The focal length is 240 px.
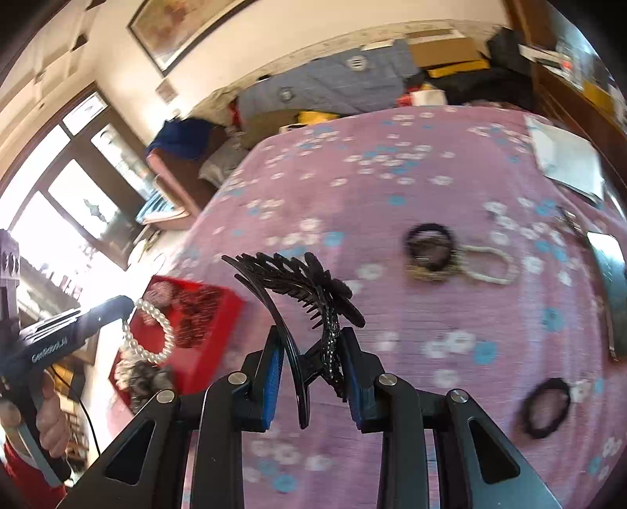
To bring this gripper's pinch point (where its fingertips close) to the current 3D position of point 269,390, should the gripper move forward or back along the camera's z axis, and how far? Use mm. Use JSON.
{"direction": "back", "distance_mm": 54}

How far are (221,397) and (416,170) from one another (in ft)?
1.223

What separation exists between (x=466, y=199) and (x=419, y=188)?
7.0 centimetres

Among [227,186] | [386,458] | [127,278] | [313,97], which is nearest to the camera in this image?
[386,458]

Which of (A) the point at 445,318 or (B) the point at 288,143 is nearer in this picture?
(A) the point at 445,318

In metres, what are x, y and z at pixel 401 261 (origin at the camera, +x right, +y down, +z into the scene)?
(0.101, -0.010, 0.251)

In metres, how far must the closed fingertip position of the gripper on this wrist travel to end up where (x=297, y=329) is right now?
0.132

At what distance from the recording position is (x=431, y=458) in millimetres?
130

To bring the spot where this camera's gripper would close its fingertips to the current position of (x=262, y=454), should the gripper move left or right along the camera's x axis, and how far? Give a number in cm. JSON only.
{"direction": "left", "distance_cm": 4.9}

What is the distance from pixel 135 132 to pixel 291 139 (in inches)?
143.64

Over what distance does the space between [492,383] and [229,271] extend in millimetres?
370

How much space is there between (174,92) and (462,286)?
3.078m

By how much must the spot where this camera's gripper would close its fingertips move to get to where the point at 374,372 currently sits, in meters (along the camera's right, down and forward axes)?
(0.023, 0.001, -0.048)

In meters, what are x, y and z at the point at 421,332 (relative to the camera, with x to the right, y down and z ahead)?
(0.103, 0.058, 0.200)

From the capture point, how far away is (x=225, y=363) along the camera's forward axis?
26.9cm

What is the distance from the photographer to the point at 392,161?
35.7 cm

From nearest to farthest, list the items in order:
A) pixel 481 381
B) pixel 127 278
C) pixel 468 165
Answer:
1. pixel 481 381
2. pixel 468 165
3. pixel 127 278

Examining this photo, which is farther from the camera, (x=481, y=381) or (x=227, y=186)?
(x=227, y=186)

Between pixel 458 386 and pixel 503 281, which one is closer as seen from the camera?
pixel 458 386

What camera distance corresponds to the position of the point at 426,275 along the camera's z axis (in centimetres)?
22.2

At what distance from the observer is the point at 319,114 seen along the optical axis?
1254 mm

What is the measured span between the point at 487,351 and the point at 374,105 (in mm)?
1478

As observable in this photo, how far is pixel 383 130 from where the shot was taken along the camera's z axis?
1.395 feet

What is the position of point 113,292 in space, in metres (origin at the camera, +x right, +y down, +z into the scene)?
(-2.792, 0.321, 2.580)

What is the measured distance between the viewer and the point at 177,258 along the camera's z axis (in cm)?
45.8

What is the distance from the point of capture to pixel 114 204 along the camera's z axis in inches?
98.07

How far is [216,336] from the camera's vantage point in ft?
0.887
